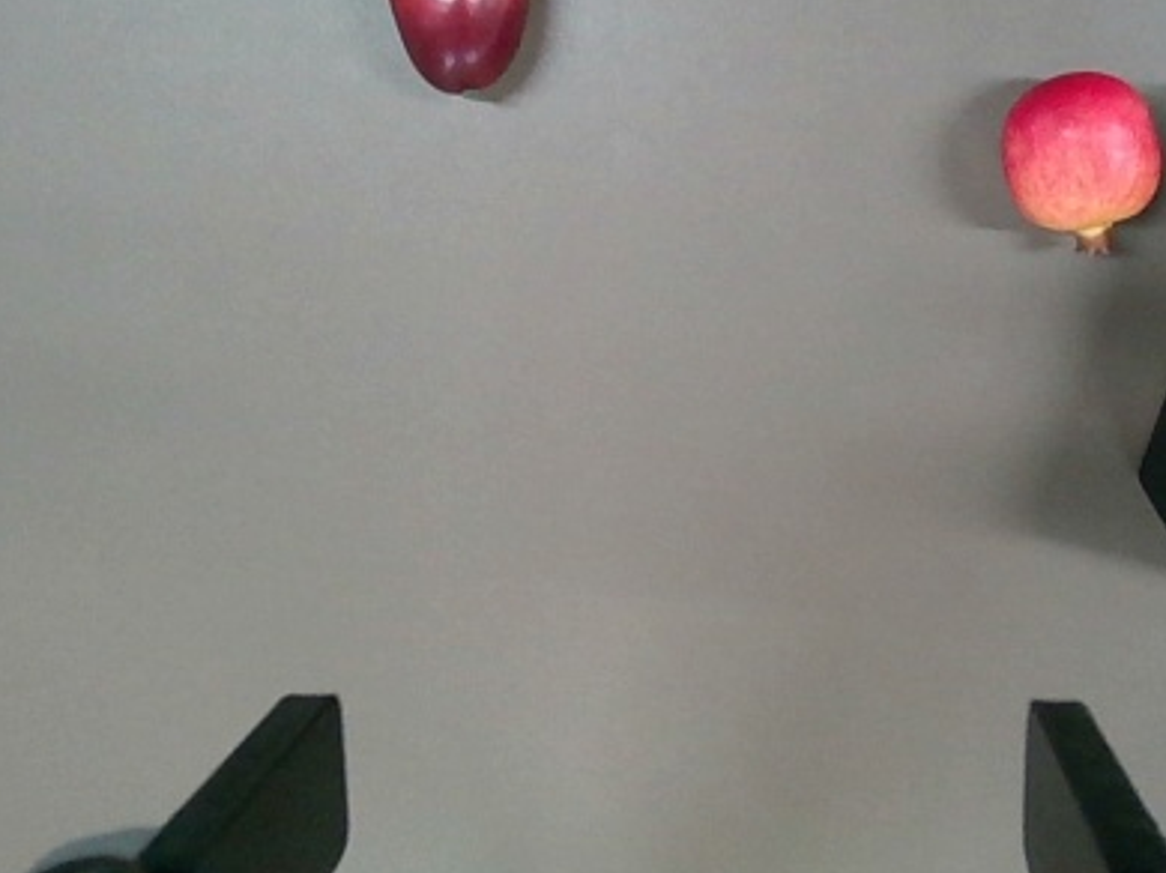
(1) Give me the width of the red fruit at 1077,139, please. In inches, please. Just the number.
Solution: 3.0
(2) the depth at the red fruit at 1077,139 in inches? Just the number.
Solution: 21.0
